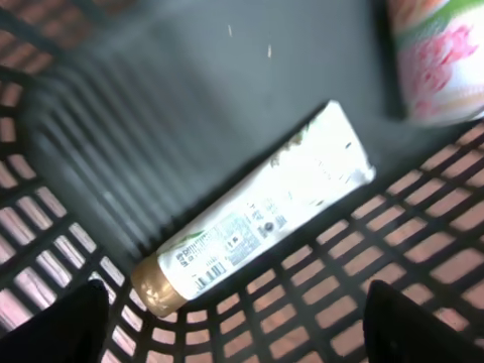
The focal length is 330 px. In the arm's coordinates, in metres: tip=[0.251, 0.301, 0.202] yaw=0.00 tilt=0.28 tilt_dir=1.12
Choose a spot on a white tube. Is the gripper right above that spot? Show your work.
White tube: at (255, 206)
Spot straight below the gripper: (202, 179)
Error right in the image ≈ 0.039 m
Error up in the image ≈ -0.014 m
Image right, in the arm's axes = (cos(yaw), sin(yaw)) = (cos(0.00), sin(0.00)) = (1.000, 0.000)
Image up, in the arm's axes = (-sin(yaw), cos(yaw)) = (0.000, 1.000)
Move = error right × image right + error up × image up = 0.039 × (1.000, 0.000) + (-0.014) × (0.000, 1.000) = (0.039, -0.014) m
Target = tip + move = (0.251, 0.301) + (0.039, -0.014) = (0.290, 0.287) m
Length of the move = √(0.039² + (-0.014)²) = 0.041 m
Lined up (within 0.02 m)? 0.041 ≥ 0.02, so no
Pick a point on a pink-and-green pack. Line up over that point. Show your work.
Pink-and-green pack: at (457, 54)
Spot straight below the gripper: (202, 179)
Error right in the image ≈ 0.157 m
Error up in the image ≈ 0.092 m
Image right, in the arm's axes = (cos(yaw), sin(yaw)) = (cos(0.00), sin(0.00)) = (1.000, 0.000)
Image up, in the arm's axes = (-sin(yaw), cos(yaw)) = (0.000, 1.000)
Move = error right × image right + error up × image up = 0.157 × (1.000, 0.000) + 0.092 × (0.000, 1.000) = (0.157, 0.092) m
Target = tip + move = (0.251, 0.301) + (0.157, 0.092) = (0.408, 0.393) m
Length of the move = √(0.157² + 0.092²) = 0.182 m
Already lined up (within 0.02 m)? 0.182 ≥ 0.02, so no
